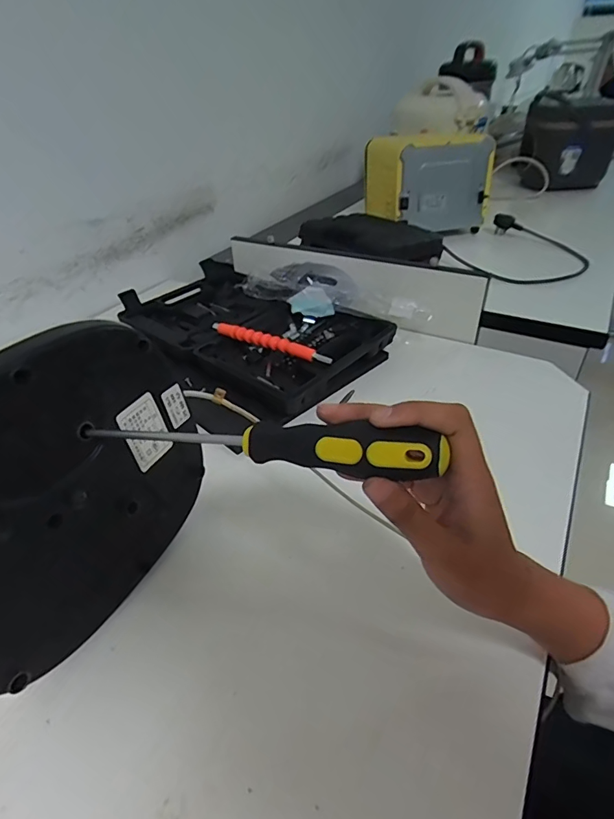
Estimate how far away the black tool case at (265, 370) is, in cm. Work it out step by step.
Opposite edges: (118, 295), (356, 379)
Physical size parallel to the image plane ≈ 34.3 cm
Size in pixels = √((356 − 118)² + (379 − 295)²) = 252 px
Focal length ≈ 460 px
Distance from the camera = focal length × physical size / size in pixels = 460 × 34.3 / 252 = 62.6 cm
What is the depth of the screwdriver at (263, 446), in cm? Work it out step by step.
Opposite edges: (81, 435), (450, 455)
Physical size parallel to the image plane ≈ 20.6 cm
Size in pixels = √((450 − 81)² + (455 − 435)²) = 370 px
Distance from the camera = focal length × physical size / size in pixels = 460 × 20.6 / 370 = 25.6 cm
